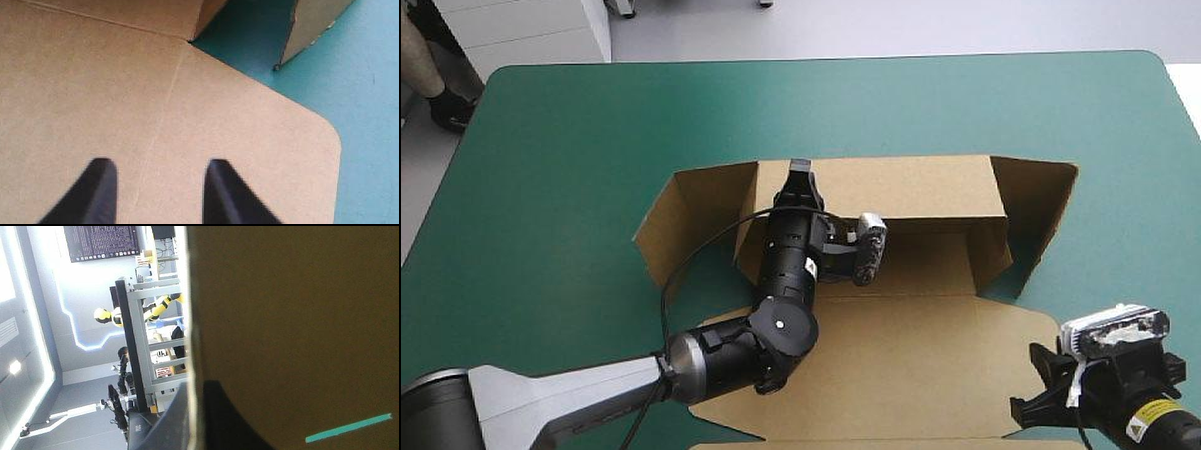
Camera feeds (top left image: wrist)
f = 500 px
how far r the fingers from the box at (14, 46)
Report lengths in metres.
0.209
